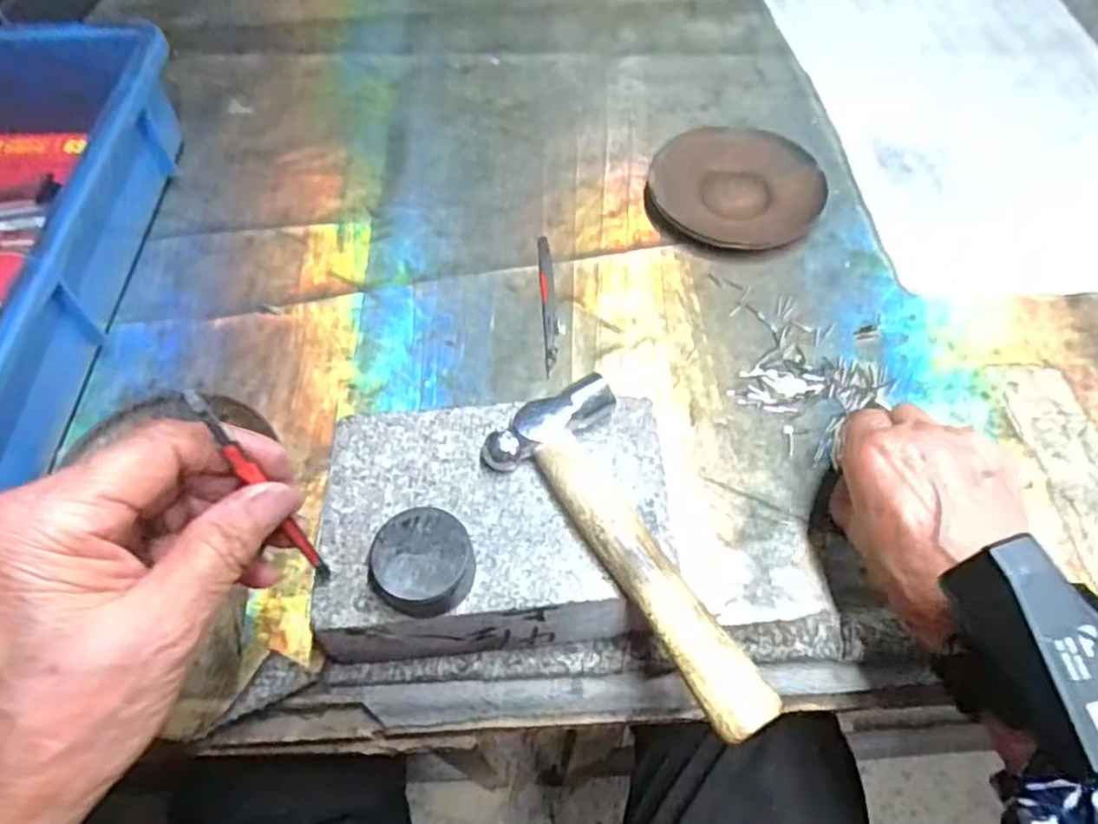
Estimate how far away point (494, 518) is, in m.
0.286
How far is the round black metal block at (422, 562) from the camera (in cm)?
26.9
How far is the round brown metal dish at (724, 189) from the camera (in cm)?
47.1
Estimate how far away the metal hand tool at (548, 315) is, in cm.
42.6
